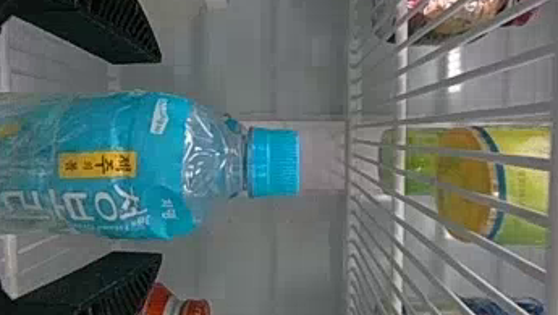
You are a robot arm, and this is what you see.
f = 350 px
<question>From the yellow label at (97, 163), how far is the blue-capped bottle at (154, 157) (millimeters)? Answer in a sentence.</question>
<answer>The real-world distance between the yellow label at (97, 163) and the blue-capped bottle at (154, 157) is approximately 21 mm.</answer>
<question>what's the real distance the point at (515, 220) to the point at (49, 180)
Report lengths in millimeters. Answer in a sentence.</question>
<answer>The direct distance between the point at (515, 220) and the point at (49, 180) works out to 185 mm.</answer>
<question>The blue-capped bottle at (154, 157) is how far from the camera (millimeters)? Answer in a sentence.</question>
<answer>The z-distance from the camera to the blue-capped bottle at (154, 157) is 134 mm.</answer>
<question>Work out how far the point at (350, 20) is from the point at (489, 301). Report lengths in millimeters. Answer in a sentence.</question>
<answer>Taking depth into account, the point at (350, 20) and the point at (489, 301) are 324 mm apart.</answer>
